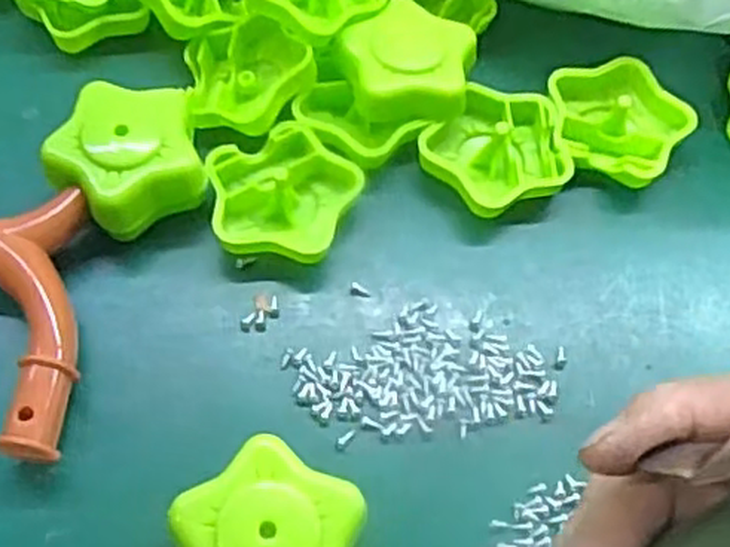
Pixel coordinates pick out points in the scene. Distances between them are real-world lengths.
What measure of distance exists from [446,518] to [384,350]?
0.236 ft

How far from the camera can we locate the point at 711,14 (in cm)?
39.4

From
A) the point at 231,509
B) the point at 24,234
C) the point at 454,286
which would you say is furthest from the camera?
the point at 454,286

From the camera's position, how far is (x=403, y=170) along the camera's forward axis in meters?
0.41

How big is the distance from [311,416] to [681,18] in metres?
0.24

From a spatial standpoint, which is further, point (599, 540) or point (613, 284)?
point (613, 284)

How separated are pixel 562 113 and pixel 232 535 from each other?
0.800 feet

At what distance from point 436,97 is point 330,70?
5.5 centimetres

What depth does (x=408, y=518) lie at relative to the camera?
0.34m

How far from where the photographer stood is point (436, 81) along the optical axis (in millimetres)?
390

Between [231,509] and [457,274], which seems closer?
[231,509]

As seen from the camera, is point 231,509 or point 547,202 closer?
point 231,509

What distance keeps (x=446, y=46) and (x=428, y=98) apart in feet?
0.10

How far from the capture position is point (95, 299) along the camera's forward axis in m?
0.37

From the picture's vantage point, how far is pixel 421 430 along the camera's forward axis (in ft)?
1.15

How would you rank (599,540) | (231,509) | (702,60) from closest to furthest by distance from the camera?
(599,540) < (231,509) < (702,60)

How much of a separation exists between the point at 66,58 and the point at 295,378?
20.2 centimetres

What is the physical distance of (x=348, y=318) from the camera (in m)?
0.37

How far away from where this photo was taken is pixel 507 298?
383mm

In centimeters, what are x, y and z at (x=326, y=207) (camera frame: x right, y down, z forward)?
(-1.8, -3.0, 39.3)

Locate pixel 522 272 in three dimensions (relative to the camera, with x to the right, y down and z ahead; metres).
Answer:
(0.071, 0.000, 0.391)

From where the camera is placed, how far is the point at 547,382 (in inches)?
14.24

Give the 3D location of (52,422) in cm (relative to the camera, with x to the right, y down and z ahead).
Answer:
(-11.7, 5.6, 32.2)
